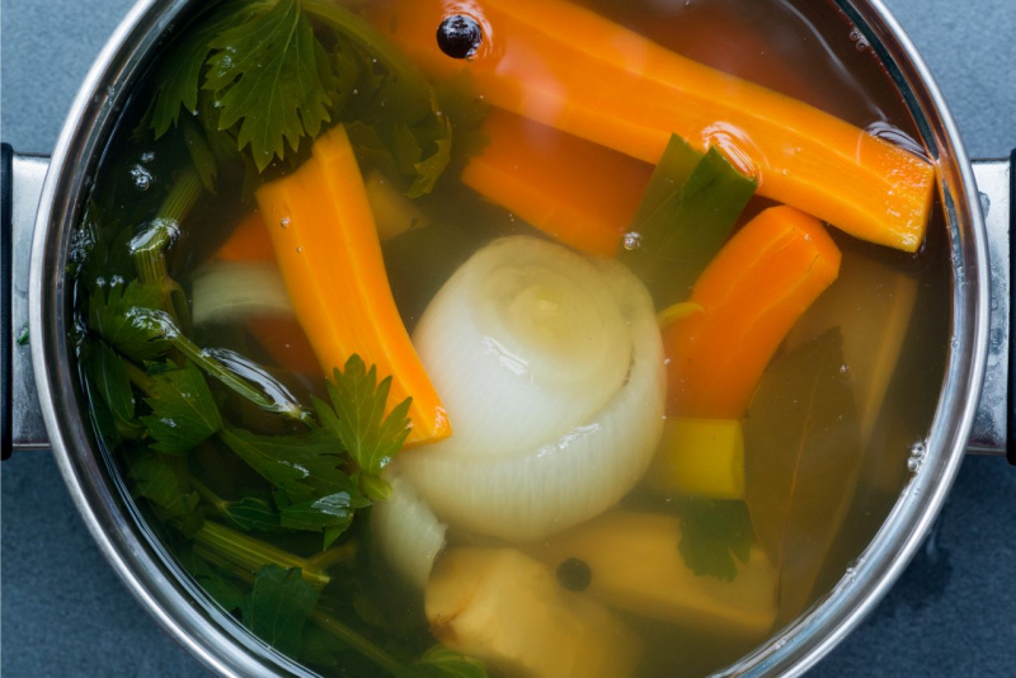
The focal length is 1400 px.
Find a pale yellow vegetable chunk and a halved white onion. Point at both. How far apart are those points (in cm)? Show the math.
Pale yellow vegetable chunk: pixel (663, 575), depth ~ 35.9 cm
Halved white onion: pixel (539, 389), depth ~ 34.8 cm
Gap in the image plane ~ 5.8 cm
Depth gap = 35.9 - 34.8 = 1.1 cm
Total distance = sqrt(gap in the image plane**2 + depth gap**2) = sqrt(5.8**2 + 1.1**2) = 5.9 cm
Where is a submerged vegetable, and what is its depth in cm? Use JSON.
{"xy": [344, 276], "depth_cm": 34.8}
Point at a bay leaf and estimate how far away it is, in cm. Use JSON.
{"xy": [803, 462], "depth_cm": 35.9}
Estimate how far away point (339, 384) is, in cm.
34.4
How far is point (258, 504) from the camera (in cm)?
34.8
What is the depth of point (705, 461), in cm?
35.6
